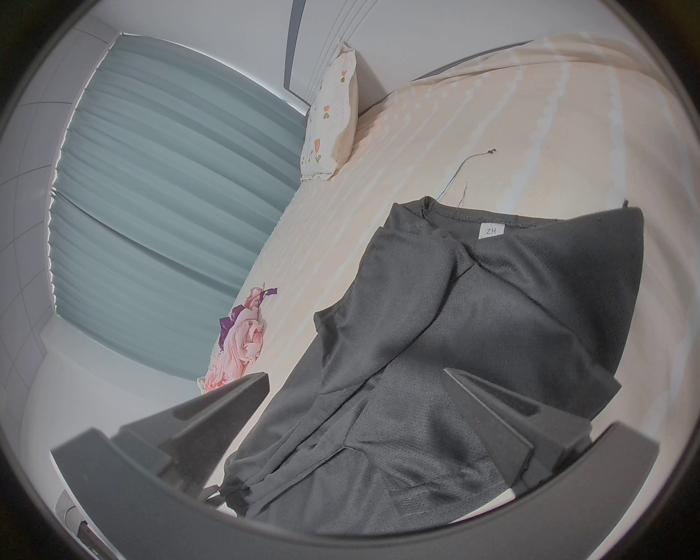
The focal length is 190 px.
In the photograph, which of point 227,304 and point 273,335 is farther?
point 227,304

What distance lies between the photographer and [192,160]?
3.215 feet

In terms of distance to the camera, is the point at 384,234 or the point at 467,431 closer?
the point at 467,431

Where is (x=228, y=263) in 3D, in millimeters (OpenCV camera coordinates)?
(-1042, -139, 1454)

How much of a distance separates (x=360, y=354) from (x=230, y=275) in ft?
5.64

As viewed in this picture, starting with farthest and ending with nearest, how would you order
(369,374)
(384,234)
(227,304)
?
(227,304) > (384,234) > (369,374)

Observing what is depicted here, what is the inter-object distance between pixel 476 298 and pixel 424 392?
6.6 centimetres

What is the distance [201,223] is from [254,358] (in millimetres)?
1415

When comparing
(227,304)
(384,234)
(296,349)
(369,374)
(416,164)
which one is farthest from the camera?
(227,304)

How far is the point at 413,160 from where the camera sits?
0.24 meters

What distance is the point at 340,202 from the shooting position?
382 millimetres

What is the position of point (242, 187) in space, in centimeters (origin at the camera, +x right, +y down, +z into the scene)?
(-81.8, -70.1, 124.1)

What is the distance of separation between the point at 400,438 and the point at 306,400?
0.421 feet

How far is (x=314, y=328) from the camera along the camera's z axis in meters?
0.26

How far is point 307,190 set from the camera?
0.77 metres

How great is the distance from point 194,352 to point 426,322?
8.160 ft

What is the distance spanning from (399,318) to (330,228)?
26.8cm

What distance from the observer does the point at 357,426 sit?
0.12m

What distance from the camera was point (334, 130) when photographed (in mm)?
460

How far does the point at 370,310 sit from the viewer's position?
16.9 cm

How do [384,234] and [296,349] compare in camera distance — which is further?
[296,349]

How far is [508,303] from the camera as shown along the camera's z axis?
0.277ft

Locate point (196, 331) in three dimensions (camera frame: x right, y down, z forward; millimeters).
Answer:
(-1576, 538, 1575)
